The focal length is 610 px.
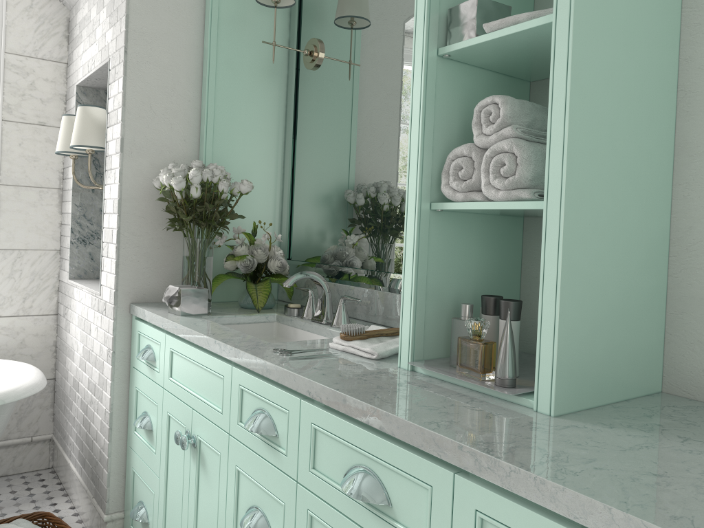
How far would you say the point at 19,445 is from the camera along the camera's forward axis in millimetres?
3558

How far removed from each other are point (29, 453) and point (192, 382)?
2119 mm

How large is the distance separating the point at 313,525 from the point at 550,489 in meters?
0.75

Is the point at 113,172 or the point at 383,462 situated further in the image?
the point at 113,172

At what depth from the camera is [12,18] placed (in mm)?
3456

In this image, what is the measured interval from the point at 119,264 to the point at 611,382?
2077 millimetres

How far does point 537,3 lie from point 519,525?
1502 mm

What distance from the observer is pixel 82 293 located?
3144 millimetres

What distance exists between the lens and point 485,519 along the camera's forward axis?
104cm

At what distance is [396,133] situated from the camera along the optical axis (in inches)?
93.8

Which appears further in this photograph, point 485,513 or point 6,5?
point 6,5

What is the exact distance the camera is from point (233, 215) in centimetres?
262

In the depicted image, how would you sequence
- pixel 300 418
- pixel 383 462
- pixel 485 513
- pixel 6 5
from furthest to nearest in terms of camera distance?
pixel 6 5
pixel 300 418
pixel 383 462
pixel 485 513

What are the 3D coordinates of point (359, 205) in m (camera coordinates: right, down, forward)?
(0.03, -0.14, 2.57)

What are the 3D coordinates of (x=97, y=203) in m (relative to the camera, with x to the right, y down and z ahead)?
(-1.46, -0.20, 3.49)

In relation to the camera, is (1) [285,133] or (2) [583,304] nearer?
(2) [583,304]

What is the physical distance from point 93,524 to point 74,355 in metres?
0.86

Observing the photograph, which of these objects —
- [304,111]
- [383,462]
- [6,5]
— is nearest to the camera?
[383,462]

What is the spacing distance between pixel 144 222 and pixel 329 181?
2.80 ft

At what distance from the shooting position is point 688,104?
1.49 m

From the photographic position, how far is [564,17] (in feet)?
4.17

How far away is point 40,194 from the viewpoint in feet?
11.7

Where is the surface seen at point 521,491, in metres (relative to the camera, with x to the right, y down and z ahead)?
(0.27, 0.40, 0.97)
